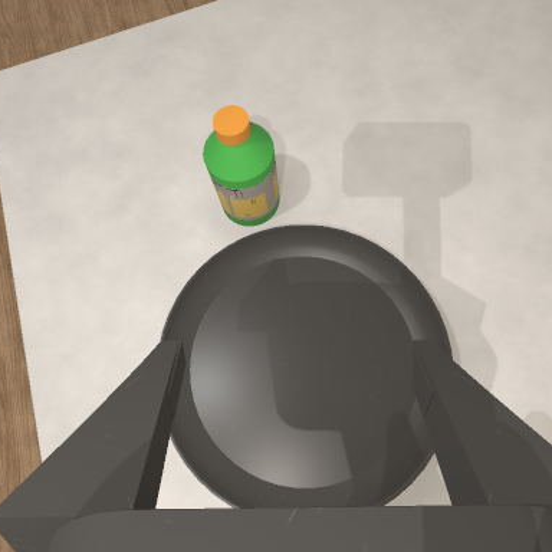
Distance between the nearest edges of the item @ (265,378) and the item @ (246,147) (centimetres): 2.3
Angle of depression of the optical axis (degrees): 71
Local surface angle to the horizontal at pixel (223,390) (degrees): 0
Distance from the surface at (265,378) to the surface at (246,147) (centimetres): 21.0
